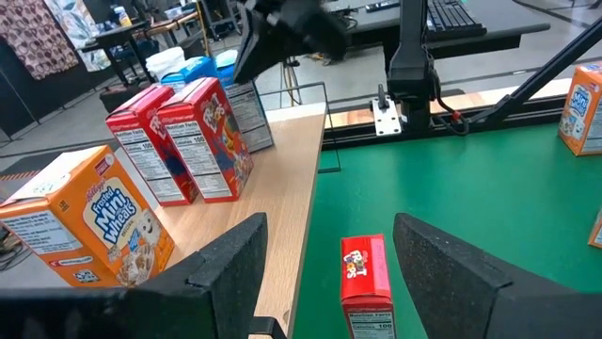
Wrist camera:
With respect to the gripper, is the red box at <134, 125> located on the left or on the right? left
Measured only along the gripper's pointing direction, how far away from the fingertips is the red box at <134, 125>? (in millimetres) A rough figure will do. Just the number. 203
